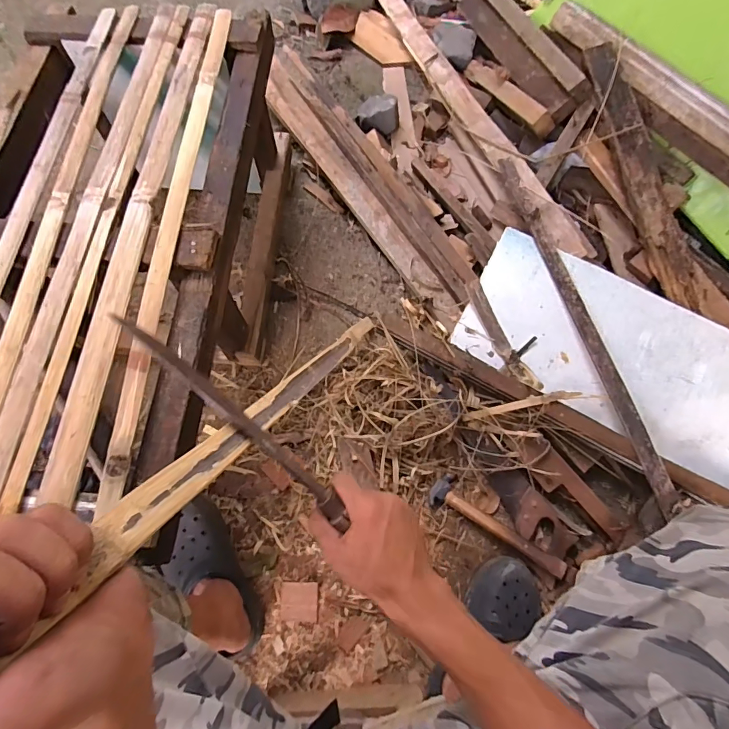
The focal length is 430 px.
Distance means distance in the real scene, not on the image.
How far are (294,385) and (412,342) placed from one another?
35.7cm

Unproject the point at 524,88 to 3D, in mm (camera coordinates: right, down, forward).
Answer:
(372, -644, 1000)

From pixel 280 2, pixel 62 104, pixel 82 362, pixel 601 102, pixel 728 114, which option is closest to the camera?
pixel 82 362

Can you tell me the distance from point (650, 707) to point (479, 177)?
3.261 ft

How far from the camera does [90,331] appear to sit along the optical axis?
1.699 ft

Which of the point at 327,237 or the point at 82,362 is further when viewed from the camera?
the point at 327,237

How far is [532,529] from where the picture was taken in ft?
2.55

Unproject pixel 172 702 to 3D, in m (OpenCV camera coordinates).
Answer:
(-0.167, 0.293, 0.379)

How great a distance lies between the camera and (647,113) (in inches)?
36.15

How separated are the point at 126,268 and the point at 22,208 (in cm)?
19.4

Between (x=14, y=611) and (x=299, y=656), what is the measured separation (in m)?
0.71

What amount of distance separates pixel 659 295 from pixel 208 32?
0.97 metres

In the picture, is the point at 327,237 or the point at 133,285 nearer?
the point at 133,285

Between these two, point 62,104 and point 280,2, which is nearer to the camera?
point 62,104

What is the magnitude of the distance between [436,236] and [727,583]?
2.460 feet

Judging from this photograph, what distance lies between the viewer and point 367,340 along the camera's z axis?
0.91 meters

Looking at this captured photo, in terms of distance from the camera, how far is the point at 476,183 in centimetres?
104.0

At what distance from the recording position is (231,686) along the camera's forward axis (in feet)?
1.46

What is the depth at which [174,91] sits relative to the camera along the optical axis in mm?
658

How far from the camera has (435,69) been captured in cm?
109.6

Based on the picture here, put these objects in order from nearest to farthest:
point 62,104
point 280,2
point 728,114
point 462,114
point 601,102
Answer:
point 62,104 → point 728,114 → point 601,102 → point 462,114 → point 280,2

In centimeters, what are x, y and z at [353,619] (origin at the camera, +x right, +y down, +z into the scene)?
(-2.0, 43.6, 75.1)

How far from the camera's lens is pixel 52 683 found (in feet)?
0.52
